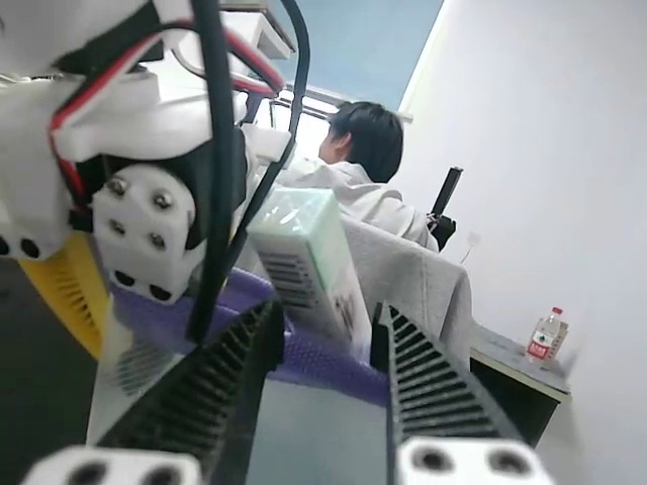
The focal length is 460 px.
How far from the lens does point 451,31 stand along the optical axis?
74.48 inches

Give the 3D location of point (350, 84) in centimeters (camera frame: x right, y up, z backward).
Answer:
(14.4, 68.9, -205.3)

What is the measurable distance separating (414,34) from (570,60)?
615 mm

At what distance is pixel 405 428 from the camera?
0.084 m

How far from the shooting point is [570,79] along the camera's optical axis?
1.659m

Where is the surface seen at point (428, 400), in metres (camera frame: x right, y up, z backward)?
(0.022, -0.032, -0.090)

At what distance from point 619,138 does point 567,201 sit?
26.1 centimetres

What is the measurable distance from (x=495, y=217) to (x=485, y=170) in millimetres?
190

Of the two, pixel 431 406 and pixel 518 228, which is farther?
pixel 518 228

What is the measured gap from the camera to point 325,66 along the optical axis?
83.30 inches

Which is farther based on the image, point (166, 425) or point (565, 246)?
point (565, 246)

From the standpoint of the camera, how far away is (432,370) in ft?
0.321

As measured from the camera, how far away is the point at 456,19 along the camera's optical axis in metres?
1.889

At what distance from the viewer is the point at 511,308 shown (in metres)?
1.632

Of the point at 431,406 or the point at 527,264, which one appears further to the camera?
the point at 527,264

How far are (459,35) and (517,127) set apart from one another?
1.540 feet

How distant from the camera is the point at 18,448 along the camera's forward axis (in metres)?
0.277
